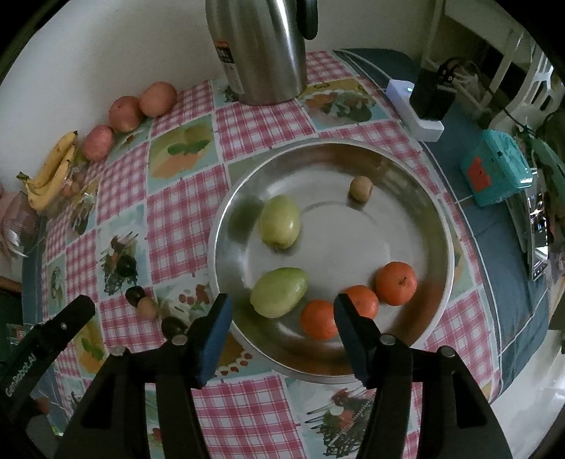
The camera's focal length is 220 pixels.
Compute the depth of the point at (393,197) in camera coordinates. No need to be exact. 207 millimetres
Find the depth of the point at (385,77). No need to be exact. 272 millimetres
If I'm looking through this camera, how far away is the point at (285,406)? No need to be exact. 169 millimetres
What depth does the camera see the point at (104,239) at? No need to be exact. 253 millimetres
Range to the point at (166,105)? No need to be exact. 292 millimetres
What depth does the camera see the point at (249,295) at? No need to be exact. 200 millimetres
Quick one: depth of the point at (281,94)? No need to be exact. 261 millimetres
